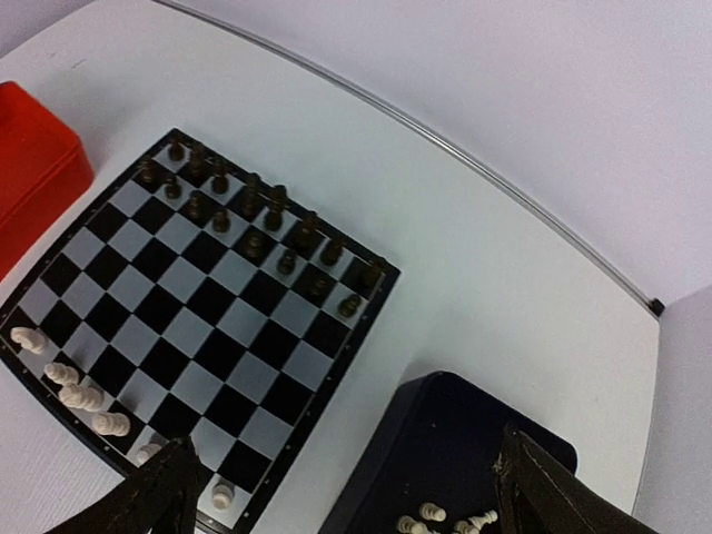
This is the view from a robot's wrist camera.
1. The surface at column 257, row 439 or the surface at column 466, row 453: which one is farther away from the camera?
the surface at column 466, row 453
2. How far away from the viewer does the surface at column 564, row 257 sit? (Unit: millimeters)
466mm
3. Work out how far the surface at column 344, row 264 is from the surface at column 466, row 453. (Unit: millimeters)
213mm
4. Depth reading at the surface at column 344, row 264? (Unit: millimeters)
349mm
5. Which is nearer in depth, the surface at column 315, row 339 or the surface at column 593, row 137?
the surface at column 315, row 339
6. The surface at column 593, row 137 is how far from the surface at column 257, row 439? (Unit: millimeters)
500mm
